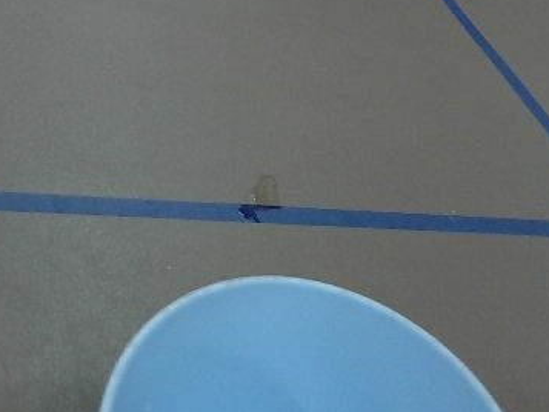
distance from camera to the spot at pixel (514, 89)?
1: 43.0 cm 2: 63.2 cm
1: 43.0 cm
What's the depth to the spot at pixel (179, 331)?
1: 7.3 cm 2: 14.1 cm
2: 14.1 cm
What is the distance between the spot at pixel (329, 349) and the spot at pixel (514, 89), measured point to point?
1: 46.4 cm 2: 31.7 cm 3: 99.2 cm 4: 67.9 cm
2: 31.7 cm
